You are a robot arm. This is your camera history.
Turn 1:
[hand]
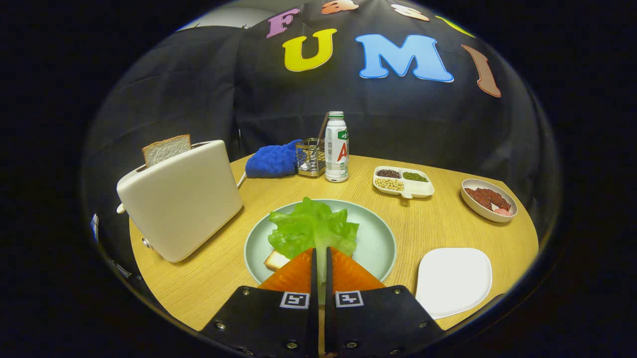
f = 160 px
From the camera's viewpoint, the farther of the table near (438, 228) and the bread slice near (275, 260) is the table.
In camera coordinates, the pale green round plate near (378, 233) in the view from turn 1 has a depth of 8.6 inches.
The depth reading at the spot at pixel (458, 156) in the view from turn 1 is 17.6 inches.
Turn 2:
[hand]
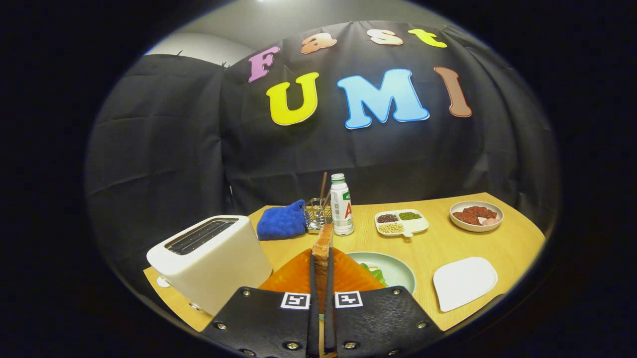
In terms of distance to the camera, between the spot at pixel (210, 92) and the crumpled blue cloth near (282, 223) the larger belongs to the spot at pixel (210, 92).
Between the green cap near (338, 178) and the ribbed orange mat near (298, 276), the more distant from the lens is the green cap.
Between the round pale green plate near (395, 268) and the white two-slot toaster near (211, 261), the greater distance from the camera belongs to the round pale green plate.
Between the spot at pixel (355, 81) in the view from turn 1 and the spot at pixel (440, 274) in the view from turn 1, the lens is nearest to the spot at pixel (440, 274) in the view from turn 1.
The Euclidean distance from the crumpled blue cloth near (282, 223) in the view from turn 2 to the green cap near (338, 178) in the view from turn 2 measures 8.9 inches.
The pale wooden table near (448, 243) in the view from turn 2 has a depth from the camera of 11.6 inches.
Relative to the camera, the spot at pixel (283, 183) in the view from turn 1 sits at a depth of 17.2 inches.
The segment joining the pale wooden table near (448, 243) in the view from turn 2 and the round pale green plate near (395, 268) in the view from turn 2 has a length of 7.1 inches.
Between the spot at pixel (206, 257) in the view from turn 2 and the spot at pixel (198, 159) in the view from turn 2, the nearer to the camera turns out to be the spot at pixel (206, 257) in the view from turn 2.
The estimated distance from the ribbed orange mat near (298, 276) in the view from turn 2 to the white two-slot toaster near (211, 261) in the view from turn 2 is 6.1 inches.
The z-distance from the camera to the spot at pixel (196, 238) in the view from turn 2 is 7.4 inches.
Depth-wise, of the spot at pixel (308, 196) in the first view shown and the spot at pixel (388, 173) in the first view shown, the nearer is the spot at pixel (308, 196) in the first view shown.
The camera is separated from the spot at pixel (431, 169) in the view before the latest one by 19.1 inches.
